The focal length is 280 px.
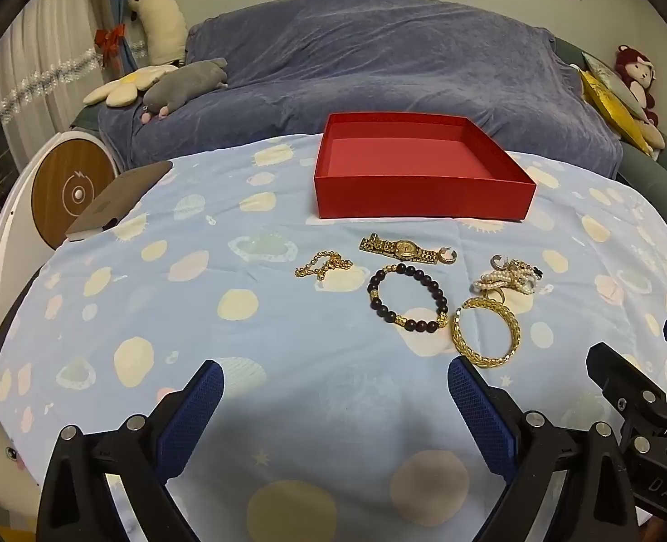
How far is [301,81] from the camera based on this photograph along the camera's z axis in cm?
93.9

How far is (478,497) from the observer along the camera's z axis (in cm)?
10.5

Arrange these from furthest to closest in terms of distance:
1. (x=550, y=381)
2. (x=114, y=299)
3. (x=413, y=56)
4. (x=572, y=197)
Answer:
(x=413, y=56)
(x=572, y=197)
(x=114, y=299)
(x=550, y=381)

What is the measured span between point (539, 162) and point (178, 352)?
61.2 centimetres

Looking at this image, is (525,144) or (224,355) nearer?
(224,355)

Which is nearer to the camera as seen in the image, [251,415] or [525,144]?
[251,415]

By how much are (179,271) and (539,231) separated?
1.299ft

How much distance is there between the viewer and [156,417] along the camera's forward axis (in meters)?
0.065

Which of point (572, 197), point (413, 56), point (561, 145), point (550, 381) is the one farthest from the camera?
point (413, 56)

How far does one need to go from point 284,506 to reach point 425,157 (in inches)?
17.18

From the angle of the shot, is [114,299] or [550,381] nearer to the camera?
[550,381]

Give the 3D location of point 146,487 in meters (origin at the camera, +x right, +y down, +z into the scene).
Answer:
(-0.043, 0.048, 0.038)

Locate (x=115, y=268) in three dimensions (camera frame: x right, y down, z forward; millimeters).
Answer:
(-263, -7, 266)

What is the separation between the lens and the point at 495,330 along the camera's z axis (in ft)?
0.603

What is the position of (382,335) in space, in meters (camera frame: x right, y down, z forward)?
(0.034, 0.045, 0.190)

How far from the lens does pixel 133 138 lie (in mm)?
858

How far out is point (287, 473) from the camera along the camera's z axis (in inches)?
5.08

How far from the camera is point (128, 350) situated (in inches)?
7.44

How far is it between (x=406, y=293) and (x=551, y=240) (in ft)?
0.665

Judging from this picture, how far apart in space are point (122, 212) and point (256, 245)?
0.280 m

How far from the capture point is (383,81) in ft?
2.704

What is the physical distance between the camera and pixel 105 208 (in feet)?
1.161

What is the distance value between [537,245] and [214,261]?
0.336m
